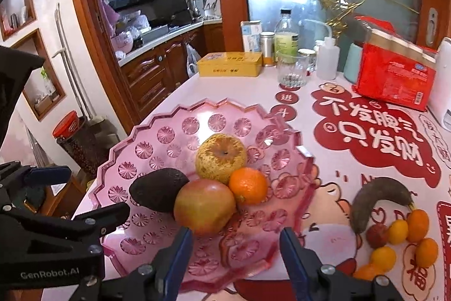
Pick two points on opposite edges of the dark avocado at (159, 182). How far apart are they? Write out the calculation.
Actual span: about 5.6 cm
Opposite edges: (146, 207), (168, 167)
Span in pixels = sqrt((168 - 146)^2 + (207 - 167)^2) = 46 px
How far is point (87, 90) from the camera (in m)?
0.928
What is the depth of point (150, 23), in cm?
131.5
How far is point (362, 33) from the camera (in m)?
0.398
